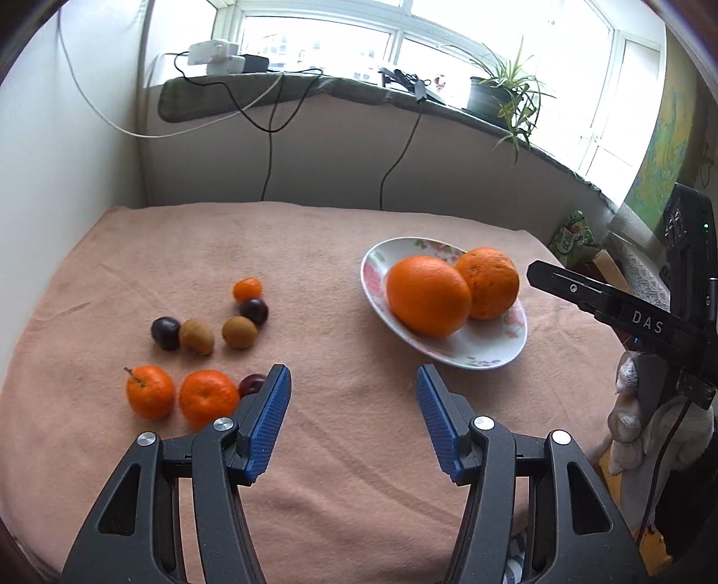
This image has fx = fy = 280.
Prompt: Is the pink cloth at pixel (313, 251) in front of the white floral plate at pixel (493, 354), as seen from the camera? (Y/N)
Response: N

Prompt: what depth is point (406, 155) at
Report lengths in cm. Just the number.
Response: 48.9

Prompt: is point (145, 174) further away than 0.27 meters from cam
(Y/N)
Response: Y

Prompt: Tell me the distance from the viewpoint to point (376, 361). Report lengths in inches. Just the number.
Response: 8.5

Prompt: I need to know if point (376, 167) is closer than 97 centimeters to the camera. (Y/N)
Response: Y

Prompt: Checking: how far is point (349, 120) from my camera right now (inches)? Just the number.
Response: 16.6

